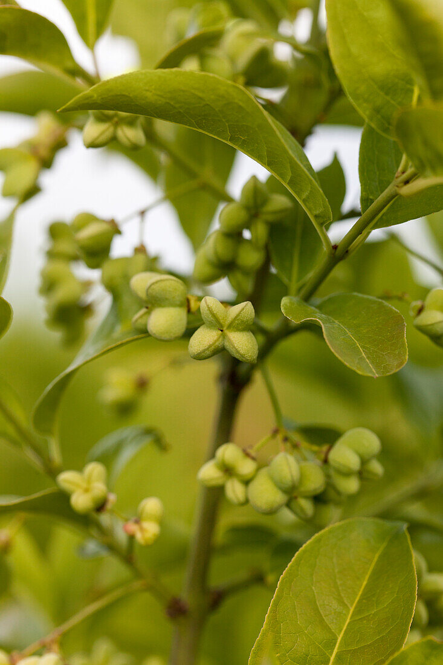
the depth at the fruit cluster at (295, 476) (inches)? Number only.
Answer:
7.7
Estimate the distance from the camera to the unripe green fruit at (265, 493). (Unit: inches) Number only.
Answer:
7.8
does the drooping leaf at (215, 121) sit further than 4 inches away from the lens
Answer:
yes
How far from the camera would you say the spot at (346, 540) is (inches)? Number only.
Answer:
7.5
